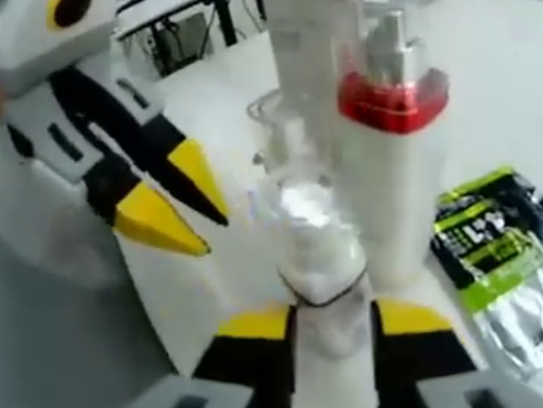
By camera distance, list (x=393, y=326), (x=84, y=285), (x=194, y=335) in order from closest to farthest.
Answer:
(x=393, y=326) < (x=194, y=335) < (x=84, y=285)

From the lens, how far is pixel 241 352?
0.262 feet

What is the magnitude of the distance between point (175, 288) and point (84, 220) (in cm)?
16.3

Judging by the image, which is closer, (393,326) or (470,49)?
(393,326)

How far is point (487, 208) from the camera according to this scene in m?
0.195

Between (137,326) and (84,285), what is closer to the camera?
(137,326)

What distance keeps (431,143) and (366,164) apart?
1.09 inches

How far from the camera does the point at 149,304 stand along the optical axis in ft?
0.730

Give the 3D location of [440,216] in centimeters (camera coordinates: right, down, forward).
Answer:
(11.9, 1.1, 20.5)

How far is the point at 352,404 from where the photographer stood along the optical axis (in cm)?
14.4

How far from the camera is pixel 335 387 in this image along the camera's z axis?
0.153m

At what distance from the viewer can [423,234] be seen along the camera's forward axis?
15.5 cm

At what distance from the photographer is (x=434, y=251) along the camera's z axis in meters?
0.188

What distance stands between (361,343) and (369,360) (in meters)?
0.011

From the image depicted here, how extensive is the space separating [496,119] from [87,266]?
0.434m

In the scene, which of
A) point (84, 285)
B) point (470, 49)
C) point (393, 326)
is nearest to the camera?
point (393, 326)

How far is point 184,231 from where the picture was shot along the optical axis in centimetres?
15.0

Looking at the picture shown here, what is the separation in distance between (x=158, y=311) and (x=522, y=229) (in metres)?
0.267

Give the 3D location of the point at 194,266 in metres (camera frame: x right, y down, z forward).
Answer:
(-0.060, 0.048, 0.238)

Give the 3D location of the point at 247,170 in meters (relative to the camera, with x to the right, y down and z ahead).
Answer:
(-0.023, -0.031, 0.302)

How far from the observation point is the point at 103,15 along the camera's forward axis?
13.2cm

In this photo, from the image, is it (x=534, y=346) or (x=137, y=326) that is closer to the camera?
(x=534, y=346)

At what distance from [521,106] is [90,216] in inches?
19.48
